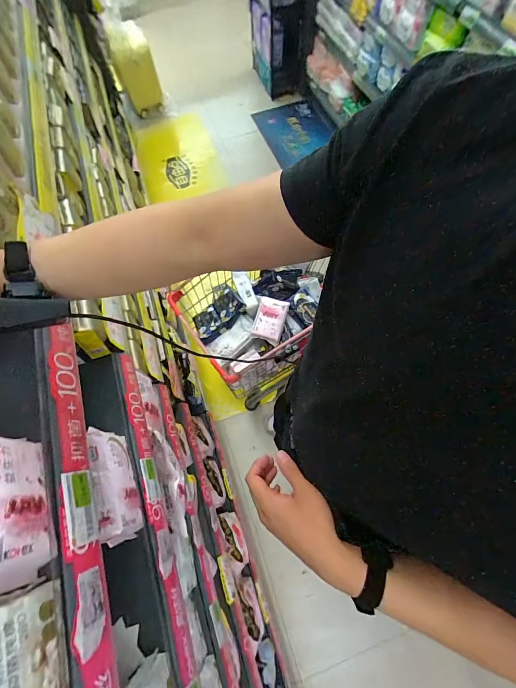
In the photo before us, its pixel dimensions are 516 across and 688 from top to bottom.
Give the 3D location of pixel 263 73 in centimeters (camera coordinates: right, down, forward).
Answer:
(4.1, -184.4, 215.2)

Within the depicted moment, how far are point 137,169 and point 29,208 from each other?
66.47 inches

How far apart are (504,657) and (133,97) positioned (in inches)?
119.62

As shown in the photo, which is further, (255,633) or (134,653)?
(255,633)

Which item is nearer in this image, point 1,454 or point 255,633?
point 1,454

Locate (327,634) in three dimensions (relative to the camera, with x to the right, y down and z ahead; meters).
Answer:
(0.259, 1.090, 1.183)

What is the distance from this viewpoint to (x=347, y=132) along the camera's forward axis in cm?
25.5

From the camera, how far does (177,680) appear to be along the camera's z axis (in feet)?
1.535

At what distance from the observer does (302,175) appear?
0.292 meters

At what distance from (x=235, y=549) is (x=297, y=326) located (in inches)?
29.36

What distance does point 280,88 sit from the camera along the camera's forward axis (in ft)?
7.347

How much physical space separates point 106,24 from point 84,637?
2.946 meters

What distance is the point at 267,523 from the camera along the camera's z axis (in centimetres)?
40.8

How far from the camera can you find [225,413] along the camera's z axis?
1.455 metres

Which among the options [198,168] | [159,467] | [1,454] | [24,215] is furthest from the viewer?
[198,168]

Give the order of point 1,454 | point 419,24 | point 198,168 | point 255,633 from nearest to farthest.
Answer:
point 1,454 < point 255,633 < point 419,24 < point 198,168

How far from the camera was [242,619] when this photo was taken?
0.905 m

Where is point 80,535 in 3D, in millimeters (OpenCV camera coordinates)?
(-199, 214, 353)

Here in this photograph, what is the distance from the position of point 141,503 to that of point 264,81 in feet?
8.796

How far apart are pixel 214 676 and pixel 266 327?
2.558 feet

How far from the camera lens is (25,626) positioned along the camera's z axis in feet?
0.871

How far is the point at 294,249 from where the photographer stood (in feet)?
1.169

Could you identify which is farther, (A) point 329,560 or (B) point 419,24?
(B) point 419,24
